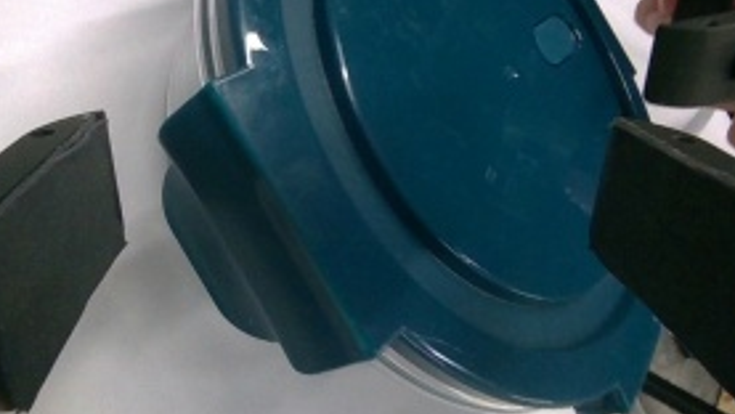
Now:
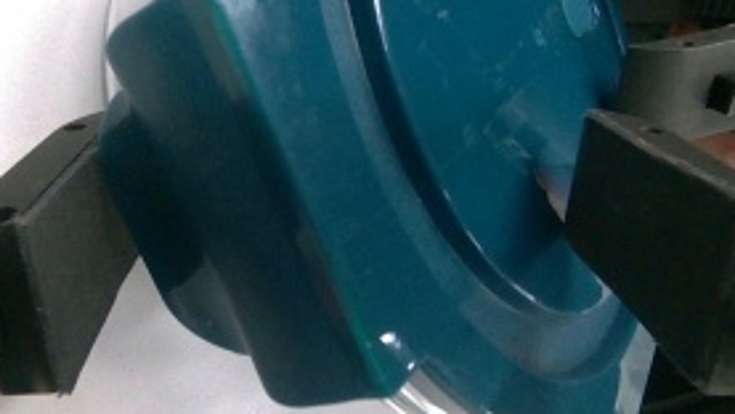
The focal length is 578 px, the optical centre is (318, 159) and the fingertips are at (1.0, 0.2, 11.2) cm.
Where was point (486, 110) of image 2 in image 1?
[460, 145]
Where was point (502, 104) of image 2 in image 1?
[476, 137]
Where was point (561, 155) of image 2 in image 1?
[544, 171]
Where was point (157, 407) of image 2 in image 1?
[233, 403]
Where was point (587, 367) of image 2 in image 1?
[583, 343]
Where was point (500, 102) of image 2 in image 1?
[473, 135]
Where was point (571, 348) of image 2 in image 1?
[566, 329]
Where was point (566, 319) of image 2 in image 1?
[559, 306]
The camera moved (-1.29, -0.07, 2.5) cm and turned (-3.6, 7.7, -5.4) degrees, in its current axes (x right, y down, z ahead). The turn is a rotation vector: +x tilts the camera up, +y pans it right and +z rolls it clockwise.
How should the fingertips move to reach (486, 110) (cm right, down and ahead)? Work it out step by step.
Match in image 1: (460, 145)
Lens distortion: small
Corrected for the turn = (460, 145) rotated by (3.6, -7.7, 5.4) degrees = (383, 119)
Shift in x = 383 − 486 = -103 px
Pixels from centre = 383 − 318 = 65 px
Depth = (focal length × move right − pixels from centre × move ahead) / shift = (578 × (-1.29) − 65 × 2.5) / (-103) = (-745.62 − 162.5) / (-103) = -908.12 / (-103) = 8.8 cm
Right of the camera = (x − centre x) × depth / focal length = (486 − 318) × 8.8 / 578 = 2.6 cm
Down from the camera = (y − centre y) × depth / focal length = (110 − 159) × 8.8 / 578 = -0.7 cm
Offset = (right, down, depth) − fingertips = (2.6, -0.7, 8.8) − (1.0, 0.2, 11.2) = (1.6, -0.9, -2.4) cm
Between the fingers? maybe
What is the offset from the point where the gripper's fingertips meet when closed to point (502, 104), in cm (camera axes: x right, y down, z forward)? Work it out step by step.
Match in image 1: (476, 137)
Lens distortion: small
Corrected for the turn = (476, 137) rotated by (3.6, -7.7, 5.4) degrees = (399, 113)
Shift in x = 399 − 502 = -103 px
Pixels from centre = 399 − 318 = 81 px
Depth = (focal length × move right − pixels from centre × move ahead) / shift = (578 × (-1.29) − 81 × 2.5) / (-103) = (-745.62 − 202.5) / (-103) = -948.12 / (-103) = 9.2 cm
Right of the camera = (x − centre x) × depth / focal length = (502 − 318) × 9.2 / 578 = 2.9 cm
Down from the camera = (y − centre y) × depth / focal length = (104 − 159) × 9.2 / 578 = -0.9 cm
Offset = (right, down, depth) − fingertips = (2.9, -0.9, 9.2) − (1.0, 0.2, 11.2) = (1.9, -1.1, -2.0) cm
Between the fingers? maybe
